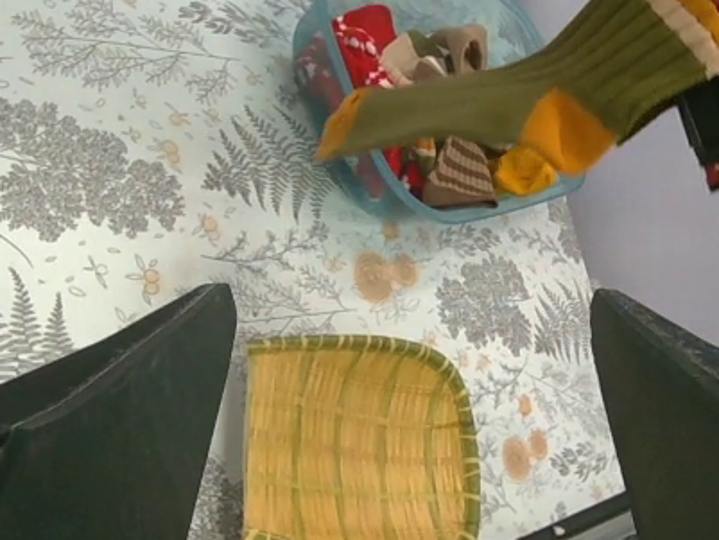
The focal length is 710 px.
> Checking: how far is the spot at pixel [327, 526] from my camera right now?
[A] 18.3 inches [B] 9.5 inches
A
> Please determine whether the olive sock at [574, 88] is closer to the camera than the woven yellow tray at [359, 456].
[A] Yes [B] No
A
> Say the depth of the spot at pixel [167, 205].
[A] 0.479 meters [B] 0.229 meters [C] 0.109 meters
A
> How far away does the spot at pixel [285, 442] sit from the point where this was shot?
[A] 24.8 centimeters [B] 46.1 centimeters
B
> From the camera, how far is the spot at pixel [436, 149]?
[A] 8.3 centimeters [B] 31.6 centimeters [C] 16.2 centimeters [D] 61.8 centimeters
D
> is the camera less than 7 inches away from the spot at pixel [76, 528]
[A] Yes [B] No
A
